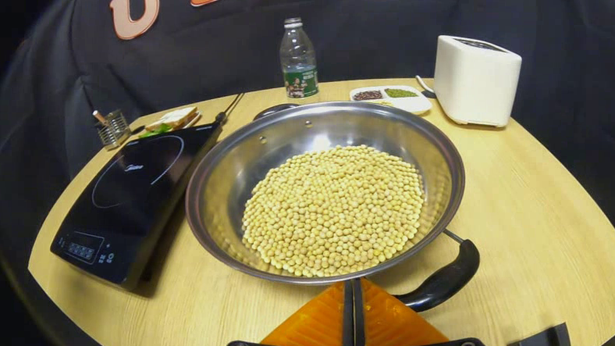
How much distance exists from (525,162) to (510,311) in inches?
10.47

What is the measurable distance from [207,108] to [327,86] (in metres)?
0.35

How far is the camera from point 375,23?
0.60 meters

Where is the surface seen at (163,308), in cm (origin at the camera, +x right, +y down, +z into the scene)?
(-15.6, 15.3, 18.9)

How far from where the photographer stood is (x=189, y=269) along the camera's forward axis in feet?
0.75

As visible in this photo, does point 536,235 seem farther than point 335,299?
Yes

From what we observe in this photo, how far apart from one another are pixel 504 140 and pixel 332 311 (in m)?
0.41

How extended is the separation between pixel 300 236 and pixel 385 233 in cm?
7.8

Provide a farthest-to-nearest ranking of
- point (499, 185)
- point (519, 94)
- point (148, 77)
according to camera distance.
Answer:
point (148, 77), point (519, 94), point (499, 185)

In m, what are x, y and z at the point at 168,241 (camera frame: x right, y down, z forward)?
(-0.176, 0.093, 0.266)

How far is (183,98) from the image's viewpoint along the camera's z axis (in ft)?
2.61

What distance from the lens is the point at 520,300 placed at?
0.13 metres

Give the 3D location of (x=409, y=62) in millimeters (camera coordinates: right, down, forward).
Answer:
(303, -394, 664)

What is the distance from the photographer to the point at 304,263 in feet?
0.67

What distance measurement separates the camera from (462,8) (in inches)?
19.59

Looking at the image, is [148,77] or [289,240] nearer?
[289,240]

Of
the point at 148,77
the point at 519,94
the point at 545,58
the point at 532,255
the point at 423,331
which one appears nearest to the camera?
the point at 423,331

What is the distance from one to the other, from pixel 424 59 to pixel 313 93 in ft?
1.55

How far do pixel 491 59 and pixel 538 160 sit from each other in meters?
0.20

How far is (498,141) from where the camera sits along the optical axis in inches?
12.80

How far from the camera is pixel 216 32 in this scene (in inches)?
25.21

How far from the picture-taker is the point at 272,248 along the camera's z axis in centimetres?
22.2
